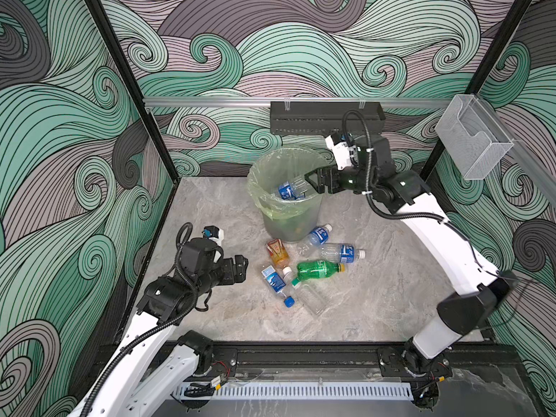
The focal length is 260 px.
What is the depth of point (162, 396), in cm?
54.2
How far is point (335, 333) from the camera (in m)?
0.807
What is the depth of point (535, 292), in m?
0.721
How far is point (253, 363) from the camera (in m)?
0.762
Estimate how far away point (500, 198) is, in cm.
83.3
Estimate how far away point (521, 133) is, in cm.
75.4
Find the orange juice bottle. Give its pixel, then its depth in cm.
(280, 255), 91.7 cm
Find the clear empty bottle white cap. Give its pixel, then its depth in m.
(313, 300), 0.865 m
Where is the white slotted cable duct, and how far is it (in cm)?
(386, 391), 71.2 cm
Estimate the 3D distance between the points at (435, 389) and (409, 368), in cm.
8.5
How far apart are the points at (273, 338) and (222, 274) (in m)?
0.315
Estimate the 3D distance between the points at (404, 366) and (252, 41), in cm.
107.6
